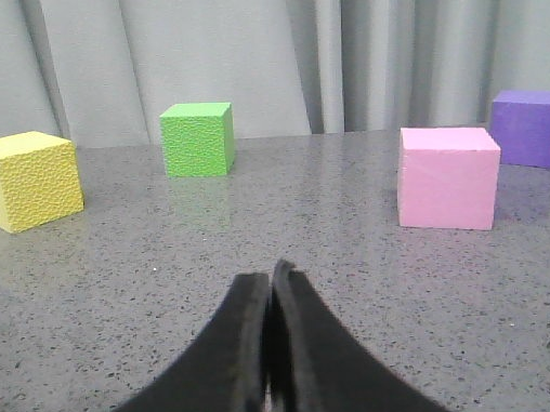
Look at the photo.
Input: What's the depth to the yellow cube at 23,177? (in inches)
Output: Around 15.6 inches
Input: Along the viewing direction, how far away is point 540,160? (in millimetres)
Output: Around 495 millimetres
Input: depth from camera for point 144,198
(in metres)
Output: Around 0.461 metres
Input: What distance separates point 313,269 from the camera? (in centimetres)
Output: Around 33.3 centimetres
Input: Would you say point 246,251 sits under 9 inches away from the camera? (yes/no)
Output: No
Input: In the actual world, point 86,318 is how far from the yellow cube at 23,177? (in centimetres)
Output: Around 15.6 centimetres
